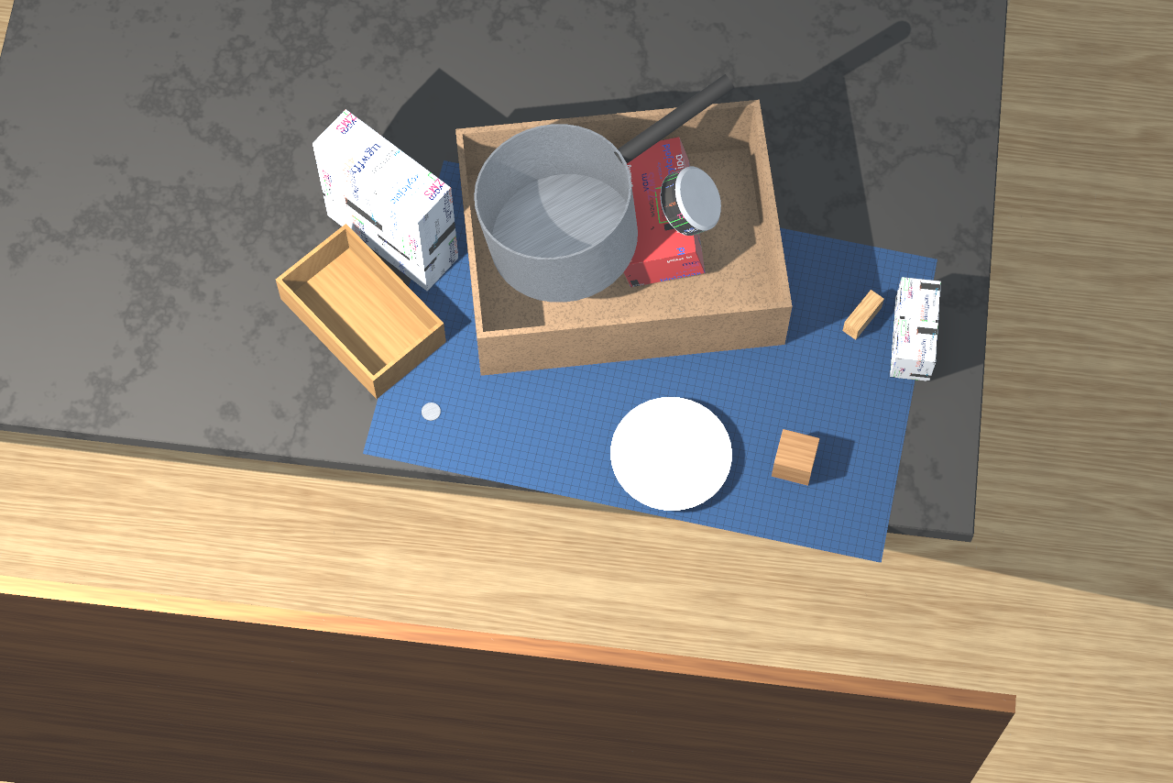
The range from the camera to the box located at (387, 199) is 10 ft.
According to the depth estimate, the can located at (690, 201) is 10 ft from the camera.
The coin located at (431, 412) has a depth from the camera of 10 ft.
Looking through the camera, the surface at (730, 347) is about 10 ft away.
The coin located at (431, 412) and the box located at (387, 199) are 1 ft apart.
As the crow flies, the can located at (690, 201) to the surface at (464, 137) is 1 ft.
